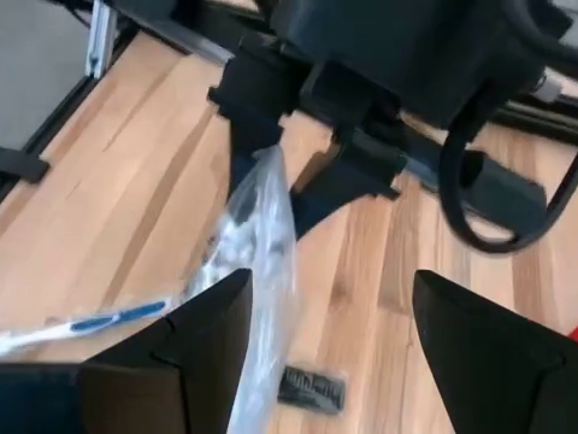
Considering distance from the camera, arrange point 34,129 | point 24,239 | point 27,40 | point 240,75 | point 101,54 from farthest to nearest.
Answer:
point 27,40, point 101,54, point 34,129, point 24,239, point 240,75

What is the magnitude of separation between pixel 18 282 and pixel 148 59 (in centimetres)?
30.0

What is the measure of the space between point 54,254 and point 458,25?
1.189 feet

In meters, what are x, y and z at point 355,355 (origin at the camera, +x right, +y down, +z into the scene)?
(0.056, 0.116, 0.329)

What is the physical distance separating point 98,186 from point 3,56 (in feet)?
5.367

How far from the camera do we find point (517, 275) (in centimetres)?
38.5

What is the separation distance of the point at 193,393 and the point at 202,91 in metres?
0.452

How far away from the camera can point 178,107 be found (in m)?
0.451

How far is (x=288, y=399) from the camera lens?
1.000ft

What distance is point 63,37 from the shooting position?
166.0cm

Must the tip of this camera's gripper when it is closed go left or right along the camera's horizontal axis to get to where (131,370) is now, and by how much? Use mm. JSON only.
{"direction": "left", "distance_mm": 31}

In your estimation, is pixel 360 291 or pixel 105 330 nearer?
pixel 105 330

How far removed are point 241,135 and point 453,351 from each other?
0.319 feet

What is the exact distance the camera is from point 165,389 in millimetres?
54

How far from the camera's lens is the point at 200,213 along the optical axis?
0.383 meters

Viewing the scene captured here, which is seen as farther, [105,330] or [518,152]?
[518,152]

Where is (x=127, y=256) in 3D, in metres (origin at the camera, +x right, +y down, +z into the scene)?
(-0.145, 0.035, 0.351)

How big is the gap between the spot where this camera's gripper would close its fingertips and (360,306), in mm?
256

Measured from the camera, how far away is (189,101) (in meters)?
0.458

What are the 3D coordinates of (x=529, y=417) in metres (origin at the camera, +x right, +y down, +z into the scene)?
(0.037, 0.031, 0.059)

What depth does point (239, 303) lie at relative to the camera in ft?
0.291

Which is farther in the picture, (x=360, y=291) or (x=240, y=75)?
(x=360, y=291)

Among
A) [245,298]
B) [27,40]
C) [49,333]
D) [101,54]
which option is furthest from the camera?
[27,40]

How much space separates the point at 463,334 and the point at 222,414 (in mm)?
51

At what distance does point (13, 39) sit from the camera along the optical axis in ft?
5.326

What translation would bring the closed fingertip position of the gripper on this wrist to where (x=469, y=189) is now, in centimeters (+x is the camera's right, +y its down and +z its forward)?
(5.0, -2.8, 2.5)

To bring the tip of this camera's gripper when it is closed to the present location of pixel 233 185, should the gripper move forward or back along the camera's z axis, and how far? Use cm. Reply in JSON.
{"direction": "forward", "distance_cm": 3.8}
